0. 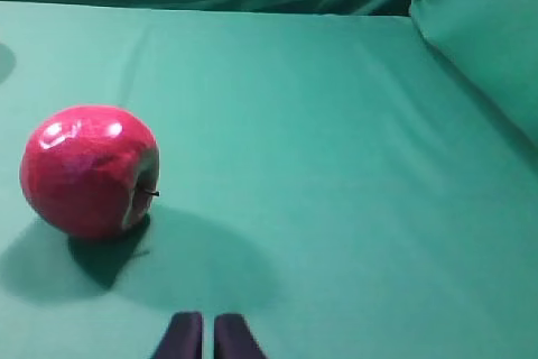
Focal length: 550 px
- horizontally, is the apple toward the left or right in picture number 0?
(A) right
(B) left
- B
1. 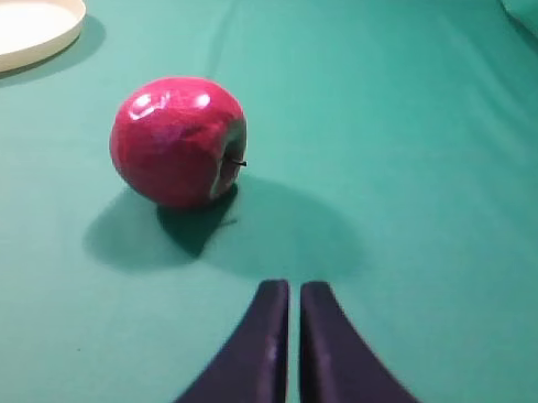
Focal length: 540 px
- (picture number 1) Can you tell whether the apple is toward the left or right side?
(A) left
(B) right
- A
